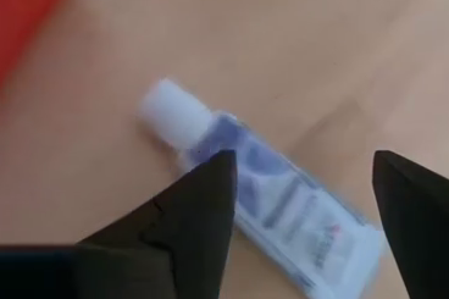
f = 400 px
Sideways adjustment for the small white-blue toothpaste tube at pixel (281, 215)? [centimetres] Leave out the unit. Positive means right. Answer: -0.7
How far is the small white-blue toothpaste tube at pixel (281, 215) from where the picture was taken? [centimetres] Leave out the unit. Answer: 12.2
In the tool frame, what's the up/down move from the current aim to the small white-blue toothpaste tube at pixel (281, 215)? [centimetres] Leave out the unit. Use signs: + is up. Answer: -1.9
